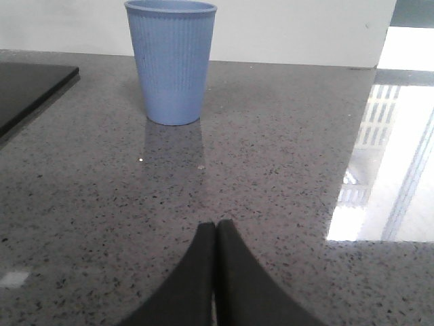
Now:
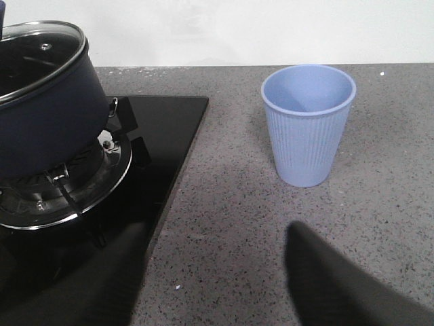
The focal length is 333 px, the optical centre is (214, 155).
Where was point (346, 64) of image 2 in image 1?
[221, 61]
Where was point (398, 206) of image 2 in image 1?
[263, 135]
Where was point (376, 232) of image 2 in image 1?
[242, 151]
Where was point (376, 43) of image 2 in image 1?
[244, 41]
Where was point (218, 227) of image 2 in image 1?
[67, 152]
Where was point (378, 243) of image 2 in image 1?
[243, 158]
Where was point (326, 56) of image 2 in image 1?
hidden
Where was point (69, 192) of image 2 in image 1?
out of view
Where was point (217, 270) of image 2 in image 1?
[56, 184]
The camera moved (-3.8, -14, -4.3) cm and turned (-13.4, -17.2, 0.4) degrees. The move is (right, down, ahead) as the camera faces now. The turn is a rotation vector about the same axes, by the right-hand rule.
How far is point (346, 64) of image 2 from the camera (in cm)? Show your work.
In image 1: (221, 61)
Lens distortion: small
With the camera's turn undone = (221, 61) rotated by (13.4, 17.2, -0.4) degrees = (331, -40)
Parallax in y = -40 − 64 = -104 px
Pixels from centre = -40 − 155 = -195 px
Depth = (focal length × move down − pixels from centre × move ahead) ÷ parallax = (333 × (-14) − (-195) × (-4.3)) ÷ (-104) = (-4662 − 838.5) ÷ (-104) = -5500.5 ÷ (-104) = 52.9 cm
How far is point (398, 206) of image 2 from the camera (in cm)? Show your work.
In image 1: (263, 135)
Lens distortion: small
With the camera's turn undone = (263, 135) rotated by (13.4, 17.2, -0.4) degrees = (378, 47)
Parallax in y = 47 − 206 = -159 px
Pixels from centre = 47 − 155 = -108 px
Depth = (focal length × move down − pixels from centre × move ahead) ÷ parallax = (333 × (-14) − (-108) × (-4.3)) ÷ (-159) = (-4662 − 464.4) ÷ (-159) = -5126.4 ÷ (-159) = 32.2 cm
